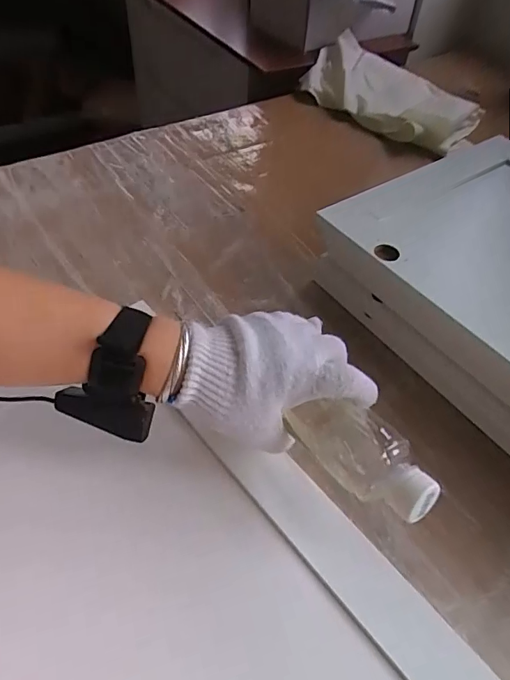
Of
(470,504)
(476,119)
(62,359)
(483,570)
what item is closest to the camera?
(62,359)

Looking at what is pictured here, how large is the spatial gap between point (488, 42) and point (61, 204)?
981 millimetres

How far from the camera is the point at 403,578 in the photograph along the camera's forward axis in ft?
1.224

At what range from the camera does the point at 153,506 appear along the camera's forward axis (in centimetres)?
40.5

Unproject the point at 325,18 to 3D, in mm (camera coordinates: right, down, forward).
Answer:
(136, -624, 911)

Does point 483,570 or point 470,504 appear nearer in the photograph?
point 483,570

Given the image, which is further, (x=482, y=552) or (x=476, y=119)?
(x=476, y=119)

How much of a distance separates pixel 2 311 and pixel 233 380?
0.512 feet

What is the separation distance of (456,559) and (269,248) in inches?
15.88

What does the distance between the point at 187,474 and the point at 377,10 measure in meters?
1.007

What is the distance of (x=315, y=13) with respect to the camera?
90.2 cm

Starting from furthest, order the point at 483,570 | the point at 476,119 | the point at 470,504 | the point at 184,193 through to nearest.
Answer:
the point at 476,119 → the point at 184,193 → the point at 470,504 → the point at 483,570

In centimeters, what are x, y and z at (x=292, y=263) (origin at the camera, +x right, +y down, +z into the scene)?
(4.7, -9.8, 59.4)

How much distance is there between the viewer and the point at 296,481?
1.336 ft

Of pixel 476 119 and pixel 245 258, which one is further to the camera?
pixel 476 119

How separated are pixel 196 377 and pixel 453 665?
0.906 ft

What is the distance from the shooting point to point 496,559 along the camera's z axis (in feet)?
1.273

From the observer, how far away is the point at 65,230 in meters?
0.645

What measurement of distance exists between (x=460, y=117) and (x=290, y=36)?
42.4 cm

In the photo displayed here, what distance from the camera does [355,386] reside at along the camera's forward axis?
345 millimetres

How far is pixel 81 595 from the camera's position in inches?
14.76

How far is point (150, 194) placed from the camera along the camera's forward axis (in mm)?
703

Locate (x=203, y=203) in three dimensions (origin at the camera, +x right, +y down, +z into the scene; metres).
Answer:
(-0.074, -0.197, 0.675)
